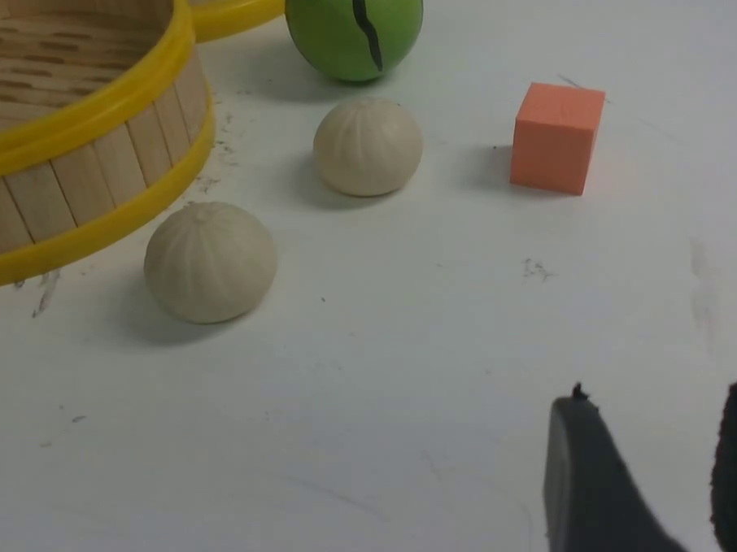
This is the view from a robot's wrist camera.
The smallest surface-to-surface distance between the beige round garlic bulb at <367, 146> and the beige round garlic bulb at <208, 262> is 5.7 cm.
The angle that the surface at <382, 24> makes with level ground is 88 deg.
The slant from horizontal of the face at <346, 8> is 72 deg.
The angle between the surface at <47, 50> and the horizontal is 0 deg.
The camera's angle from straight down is 45 deg.
